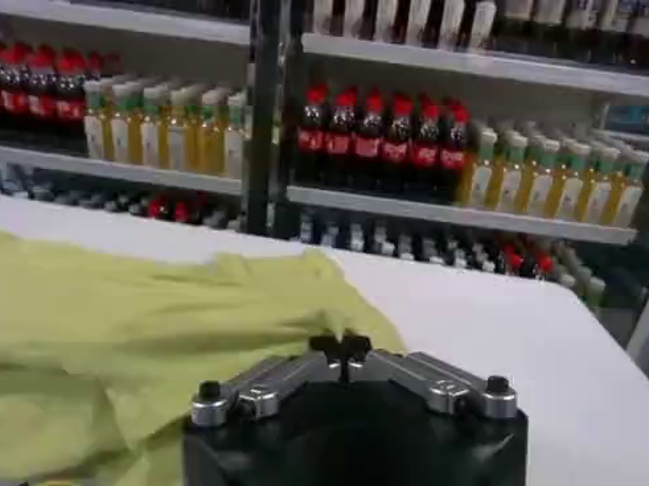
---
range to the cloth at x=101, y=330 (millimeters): 378
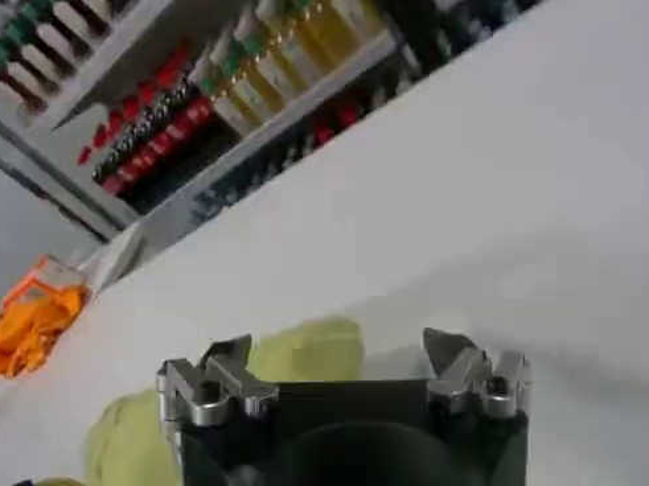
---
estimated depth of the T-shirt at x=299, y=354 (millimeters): 298
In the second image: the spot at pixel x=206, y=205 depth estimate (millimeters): 1438
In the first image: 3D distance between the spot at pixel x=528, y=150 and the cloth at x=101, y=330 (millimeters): 1018
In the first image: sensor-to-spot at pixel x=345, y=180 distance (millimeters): 1127
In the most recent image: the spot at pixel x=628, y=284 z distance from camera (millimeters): 191
